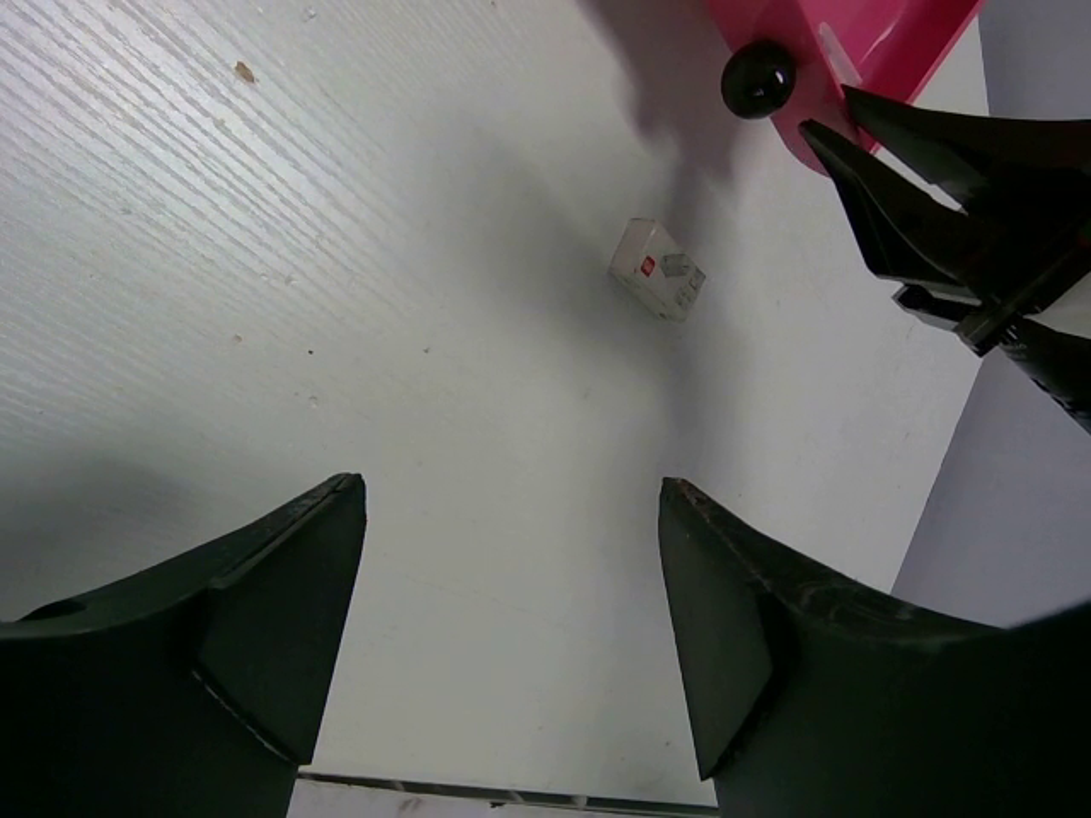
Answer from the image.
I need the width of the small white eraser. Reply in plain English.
A gripper closing on the small white eraser needs an opening of about 0.032 m.
